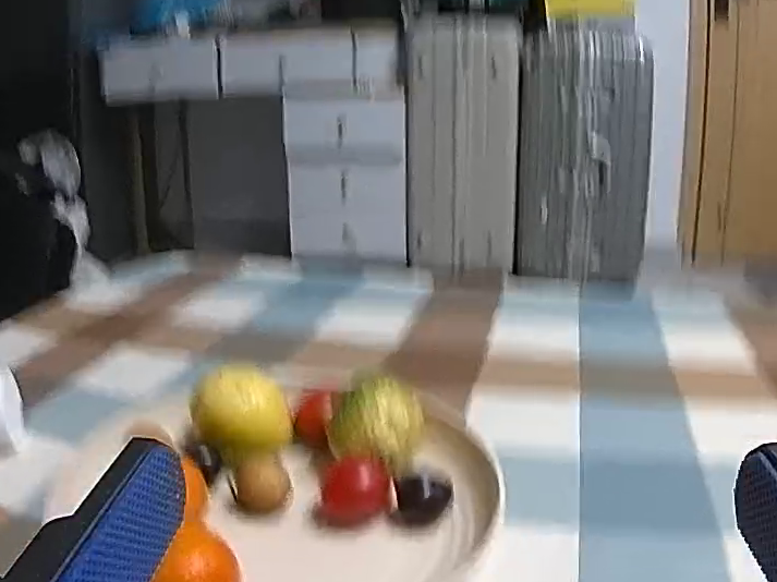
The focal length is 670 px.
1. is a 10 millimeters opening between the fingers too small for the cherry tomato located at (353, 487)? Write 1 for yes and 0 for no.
1
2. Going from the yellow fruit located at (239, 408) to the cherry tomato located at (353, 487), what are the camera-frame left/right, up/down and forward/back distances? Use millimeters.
right 58; down 25; back 31
